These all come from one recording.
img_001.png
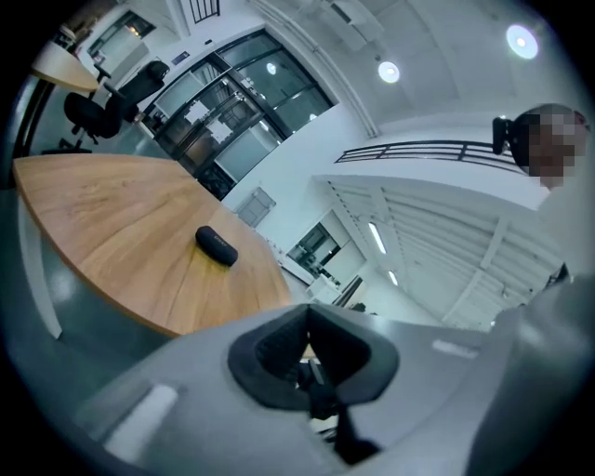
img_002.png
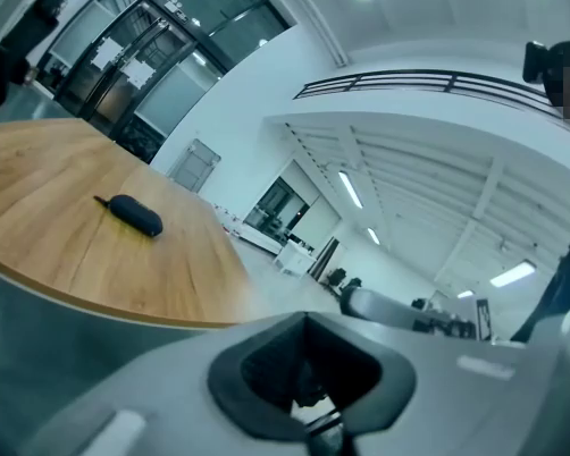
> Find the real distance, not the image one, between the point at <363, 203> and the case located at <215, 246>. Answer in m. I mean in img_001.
Around 3.16 m
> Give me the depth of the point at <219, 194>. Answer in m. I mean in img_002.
Around 3.37 m
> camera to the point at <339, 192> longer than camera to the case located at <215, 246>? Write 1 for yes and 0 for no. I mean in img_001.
1
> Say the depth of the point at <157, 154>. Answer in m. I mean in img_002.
Around 2.59 m
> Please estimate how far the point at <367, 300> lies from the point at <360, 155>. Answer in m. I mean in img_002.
Around 2.63 m
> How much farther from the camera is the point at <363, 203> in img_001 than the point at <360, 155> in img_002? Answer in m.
0.73 m
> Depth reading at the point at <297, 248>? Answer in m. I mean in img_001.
Around 4.51 m
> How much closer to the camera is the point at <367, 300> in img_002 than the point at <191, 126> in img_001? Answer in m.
2.12 m
